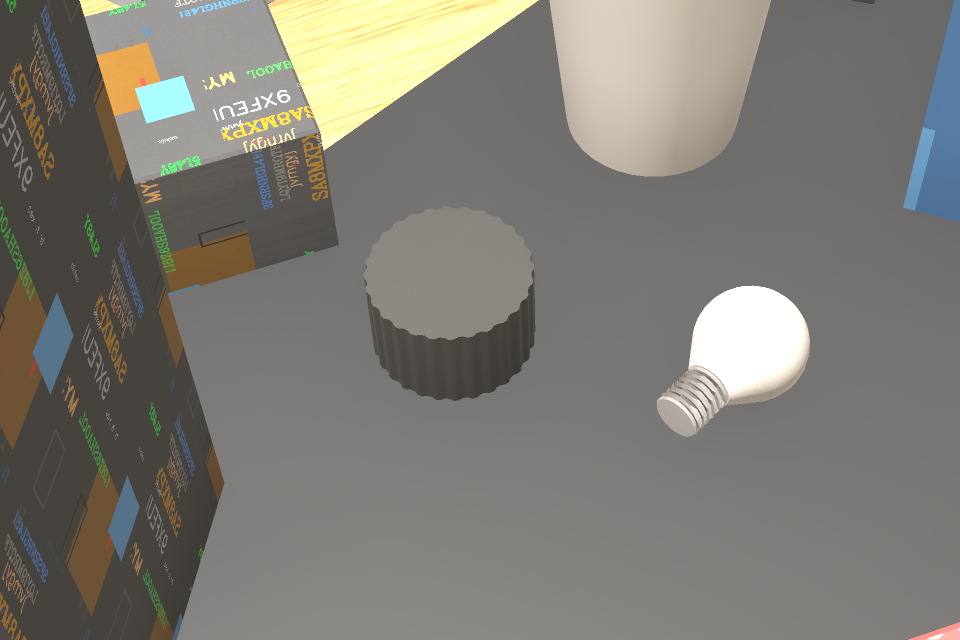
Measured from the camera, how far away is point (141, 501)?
1.104ft

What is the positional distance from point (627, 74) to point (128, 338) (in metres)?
0.154

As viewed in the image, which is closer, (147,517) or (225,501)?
(147,517)

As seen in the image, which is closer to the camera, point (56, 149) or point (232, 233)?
point (56, 149)

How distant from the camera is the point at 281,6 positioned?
0.498 m

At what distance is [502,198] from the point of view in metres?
0.446

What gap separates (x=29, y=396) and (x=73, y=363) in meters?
0.018

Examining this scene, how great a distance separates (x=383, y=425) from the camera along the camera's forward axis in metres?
0.404

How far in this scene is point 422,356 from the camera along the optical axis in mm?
396

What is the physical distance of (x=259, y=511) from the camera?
0.391 m

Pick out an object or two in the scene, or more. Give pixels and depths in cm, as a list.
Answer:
- bulb [737,357]: 38.5 cm

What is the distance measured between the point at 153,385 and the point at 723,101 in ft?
0.563

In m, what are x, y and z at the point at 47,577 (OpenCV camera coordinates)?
(-0.074, 0.044, 0.291)

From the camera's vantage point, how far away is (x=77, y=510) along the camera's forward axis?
0.302 m

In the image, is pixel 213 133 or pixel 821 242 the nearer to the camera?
pixel 213 133

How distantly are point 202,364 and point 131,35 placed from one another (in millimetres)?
85

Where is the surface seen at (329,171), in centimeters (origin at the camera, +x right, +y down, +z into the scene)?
(-4.0, -4.0, 45.4)

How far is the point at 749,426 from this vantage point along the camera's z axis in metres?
0.400
